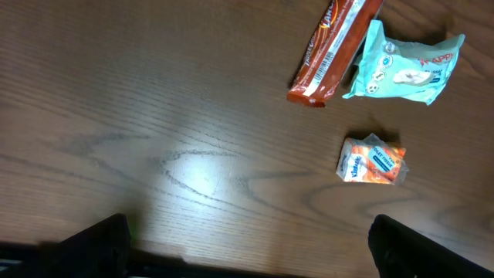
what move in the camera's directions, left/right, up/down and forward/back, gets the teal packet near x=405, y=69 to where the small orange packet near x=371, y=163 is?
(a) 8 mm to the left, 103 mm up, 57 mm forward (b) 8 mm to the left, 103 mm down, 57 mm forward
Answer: b
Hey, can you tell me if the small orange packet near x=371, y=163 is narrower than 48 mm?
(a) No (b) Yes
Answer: a
